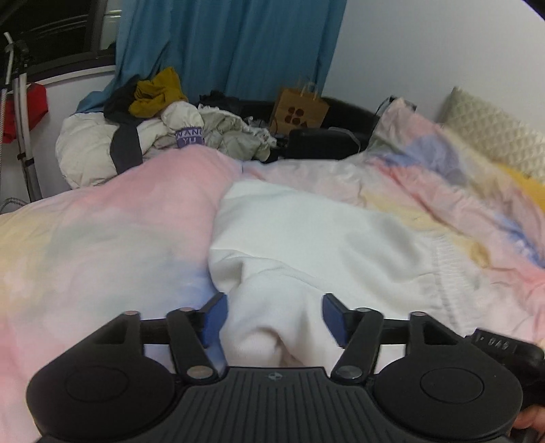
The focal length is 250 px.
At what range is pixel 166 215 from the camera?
1.168ft

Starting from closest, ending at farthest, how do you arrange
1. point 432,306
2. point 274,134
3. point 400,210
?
1. point 432,306
2. point 400,210
3. point 274,134

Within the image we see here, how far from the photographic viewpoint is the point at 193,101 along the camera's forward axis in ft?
4.273

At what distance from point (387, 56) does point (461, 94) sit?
61.1cm

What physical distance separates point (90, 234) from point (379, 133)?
3.624 feet

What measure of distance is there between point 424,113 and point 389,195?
39.05 inches

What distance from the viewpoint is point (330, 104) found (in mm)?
1487

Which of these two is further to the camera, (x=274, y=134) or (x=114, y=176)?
(x=274, y=134)

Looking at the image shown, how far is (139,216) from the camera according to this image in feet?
1.147

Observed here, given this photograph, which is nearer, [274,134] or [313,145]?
[313,145]

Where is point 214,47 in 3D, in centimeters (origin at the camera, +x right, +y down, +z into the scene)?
(-35.7, -111.0, 113.8)

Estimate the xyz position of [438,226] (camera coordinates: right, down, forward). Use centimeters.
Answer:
(41.1, -3.2, 55.0)

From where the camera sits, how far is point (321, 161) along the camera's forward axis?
678 millimetres

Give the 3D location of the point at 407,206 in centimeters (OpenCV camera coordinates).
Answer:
(34.9, -8.6, 61.4)

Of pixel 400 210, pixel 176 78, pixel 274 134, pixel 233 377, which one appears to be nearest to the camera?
pixel 233 377

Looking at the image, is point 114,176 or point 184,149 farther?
point 114,176

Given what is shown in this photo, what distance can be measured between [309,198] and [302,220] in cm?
4.7

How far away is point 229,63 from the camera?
4.176 feet

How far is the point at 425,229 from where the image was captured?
0.519 metres

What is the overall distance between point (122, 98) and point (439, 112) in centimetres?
163.5

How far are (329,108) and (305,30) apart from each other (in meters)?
0.645

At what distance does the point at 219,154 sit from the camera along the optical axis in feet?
1.695

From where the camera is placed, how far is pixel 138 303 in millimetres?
258
